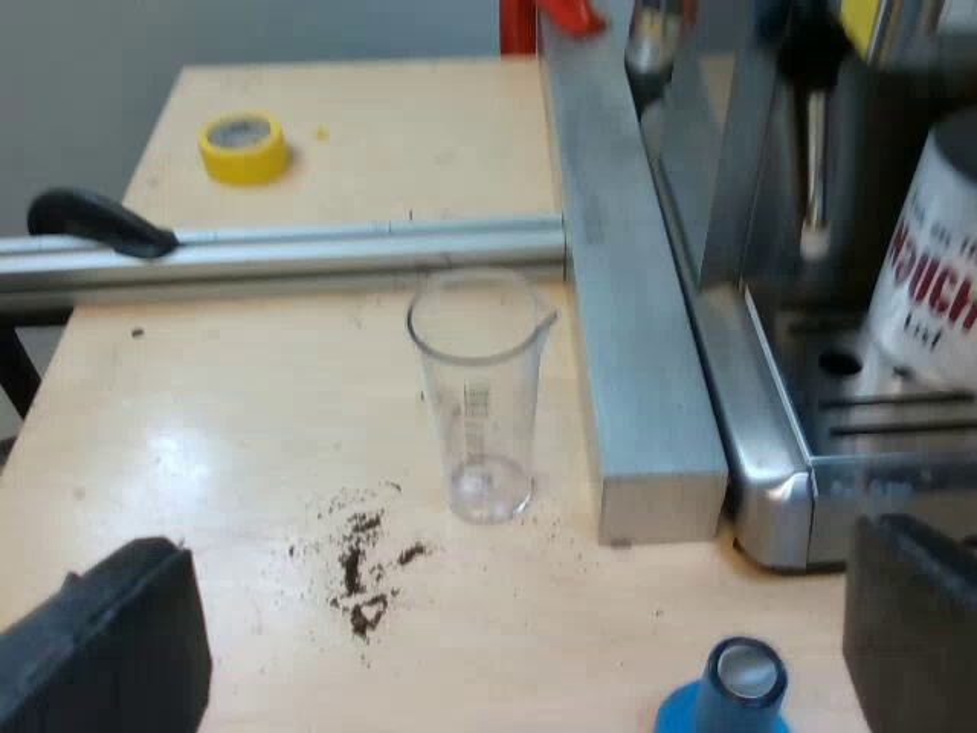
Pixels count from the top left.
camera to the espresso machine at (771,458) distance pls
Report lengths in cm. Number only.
37.3

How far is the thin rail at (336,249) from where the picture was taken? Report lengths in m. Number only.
0.531

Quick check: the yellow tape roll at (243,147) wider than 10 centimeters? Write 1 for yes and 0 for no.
0

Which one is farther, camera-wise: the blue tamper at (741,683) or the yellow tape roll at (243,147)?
yellow tape roll

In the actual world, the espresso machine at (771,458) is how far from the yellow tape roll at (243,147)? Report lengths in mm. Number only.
410

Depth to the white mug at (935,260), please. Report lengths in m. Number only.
0.362

